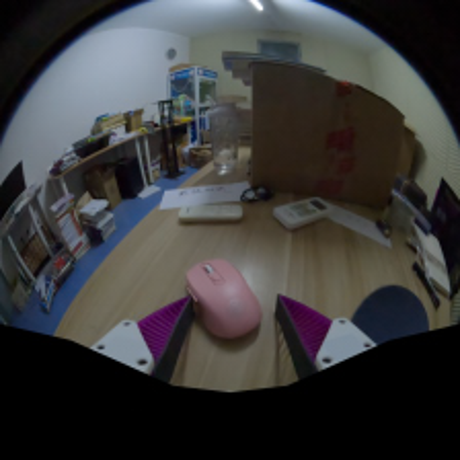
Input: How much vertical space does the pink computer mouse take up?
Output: around 41 millimeters
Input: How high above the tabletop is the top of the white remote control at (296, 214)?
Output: around 18 millimeters
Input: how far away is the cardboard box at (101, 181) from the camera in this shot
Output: around 1573 millimeters
